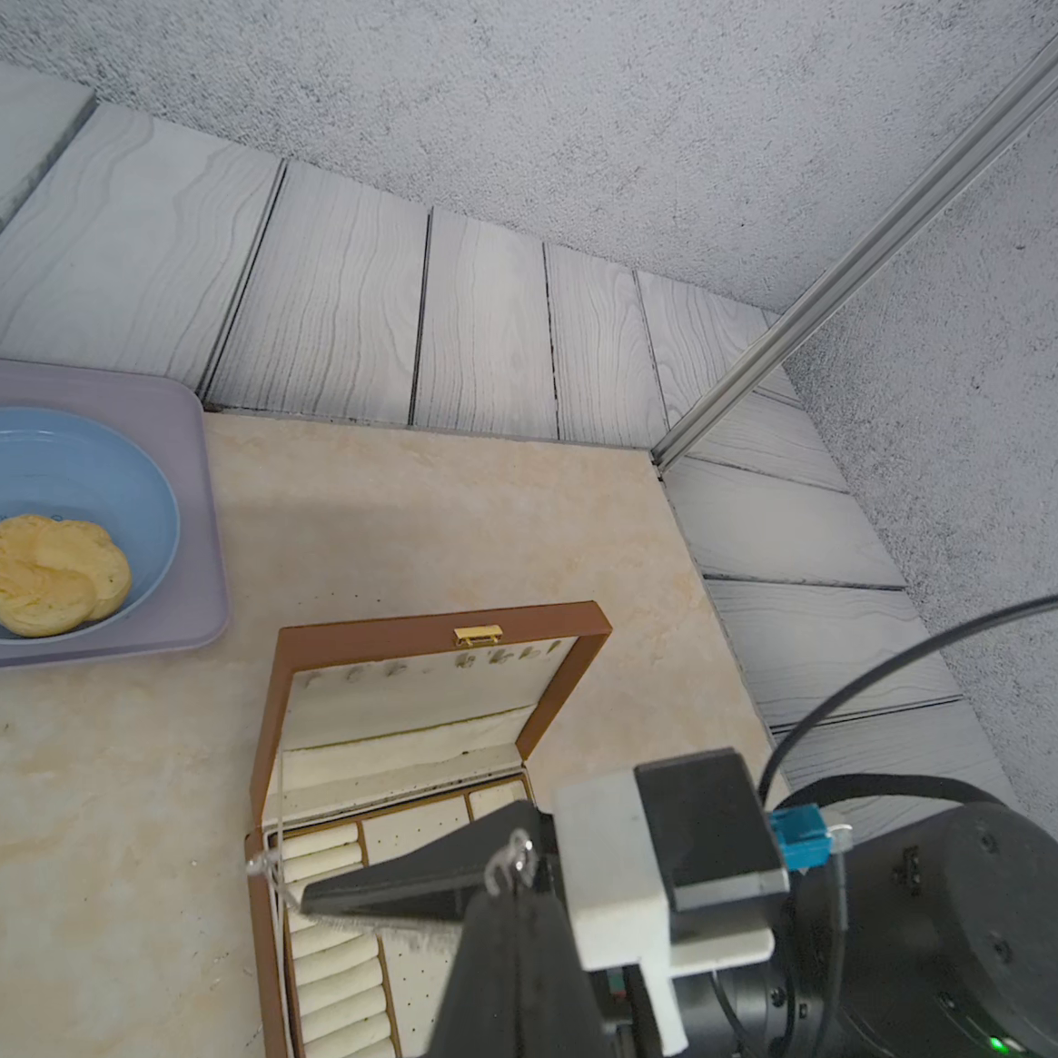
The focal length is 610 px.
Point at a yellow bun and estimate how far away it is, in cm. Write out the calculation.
Location: (47, 573)
Edge pixels: (36, 636), (51, 520)
Apparent span = √((51 - 36)² + (636 - 520)²) = 117 px
Actual span ≈ 8.3 cm
Distance from the camera = focal length · actual span / apparent span = 610 · 8.3 / 117 = 43.3 cm
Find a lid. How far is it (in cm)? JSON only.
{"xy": [411, 706], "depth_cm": 43.6}
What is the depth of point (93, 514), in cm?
50.8
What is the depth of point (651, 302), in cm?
71.9
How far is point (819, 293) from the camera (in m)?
0.740
